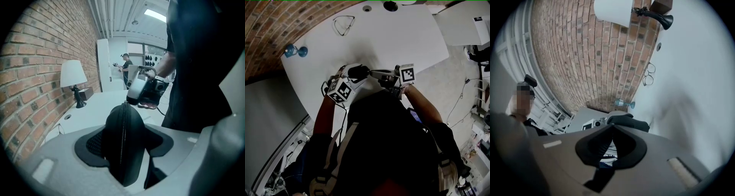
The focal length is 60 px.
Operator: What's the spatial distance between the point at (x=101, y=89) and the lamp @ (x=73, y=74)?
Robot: 1347mm
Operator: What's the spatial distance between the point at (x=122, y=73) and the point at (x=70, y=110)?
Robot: 2397mm
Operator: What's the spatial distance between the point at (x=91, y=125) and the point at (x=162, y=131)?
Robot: 308mm
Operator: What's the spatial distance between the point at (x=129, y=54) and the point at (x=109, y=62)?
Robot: 1768mm
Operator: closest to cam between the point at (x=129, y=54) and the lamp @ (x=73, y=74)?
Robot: The lamp @ (x=73, y=74)
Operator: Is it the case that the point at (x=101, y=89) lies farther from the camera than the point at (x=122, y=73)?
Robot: Nope
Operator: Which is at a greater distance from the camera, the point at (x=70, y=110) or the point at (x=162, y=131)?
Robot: The point at (x=70, y=110)
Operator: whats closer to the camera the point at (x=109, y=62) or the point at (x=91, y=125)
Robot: The point at (x=91, y=125)
